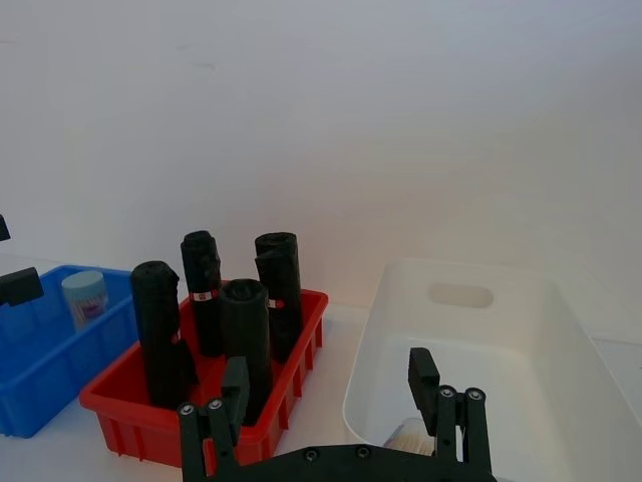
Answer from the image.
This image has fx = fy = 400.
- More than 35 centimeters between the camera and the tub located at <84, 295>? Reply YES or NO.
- YES.
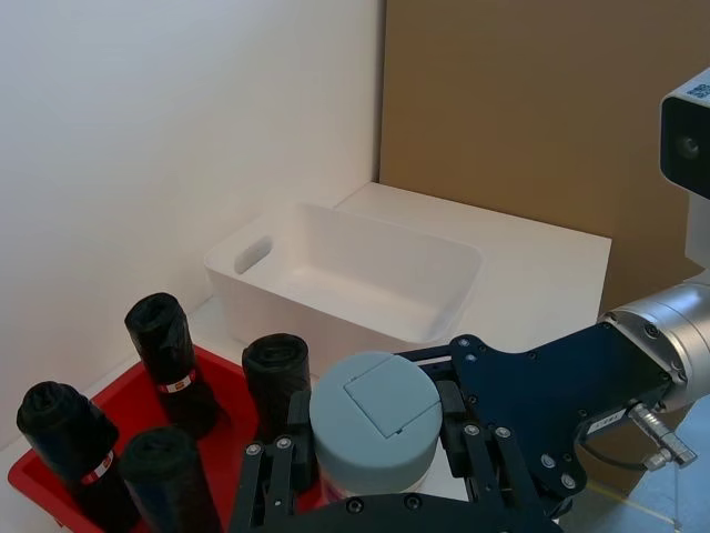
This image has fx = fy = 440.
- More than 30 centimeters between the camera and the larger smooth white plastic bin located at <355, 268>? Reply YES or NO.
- YES.
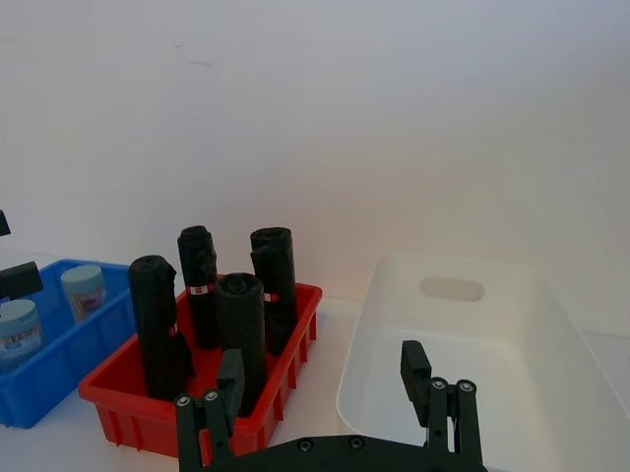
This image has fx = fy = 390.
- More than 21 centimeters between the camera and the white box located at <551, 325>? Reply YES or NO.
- YES.
